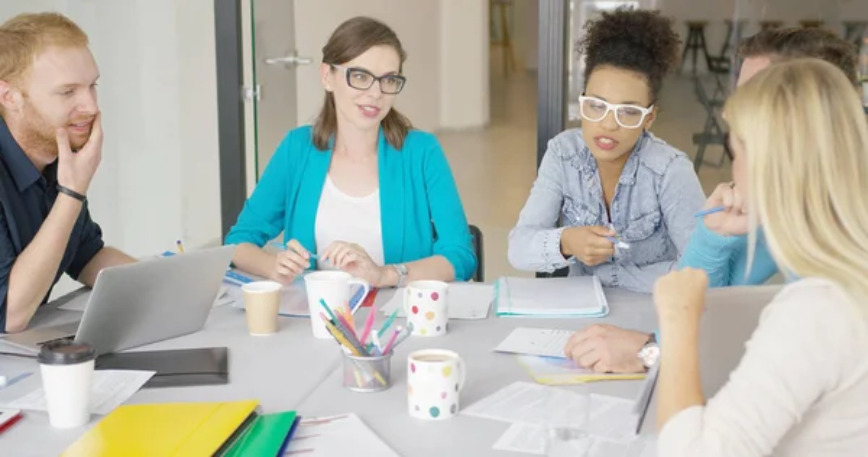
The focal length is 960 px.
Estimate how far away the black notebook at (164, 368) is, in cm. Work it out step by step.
Endpoints: (96, 368), (228, 363)
True size ≈ 23.5 cm
Size in pixels = √((228 - 96)² + (368 - 363)²) = 132 px
Depth = focal length × true size / size in pixels = 960 × 23.5 / 132 = 170.9 cm
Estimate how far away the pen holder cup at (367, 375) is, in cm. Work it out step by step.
Endpoints: (343, 372), (390, 372)
True size ≈ 7.8 cm
Size in pixels = 390 - 343 = 47 px
Depth = focal length × true size / size in pixels = 960 × 7.8 / 47 = 159.3 cm
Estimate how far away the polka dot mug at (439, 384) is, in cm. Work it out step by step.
Endpoints: (436, 348), (436, 420)
True size ≈ 10.7 cm
Size in pixels = 420 - 348 = 72 px
Depth = focal length × true size / size in pixels = 960 × 10.7 / 72 = 142.7 cm
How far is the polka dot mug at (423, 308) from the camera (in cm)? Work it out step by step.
Endpoints: (426, 280), (426, 337)
True size ≈ 11.1 cm
Size in pixels = 337 - 280 = 57 px
Depth = focal length × true size / size in pixels = 960 × 11.1 / 57 = 186.9 cm
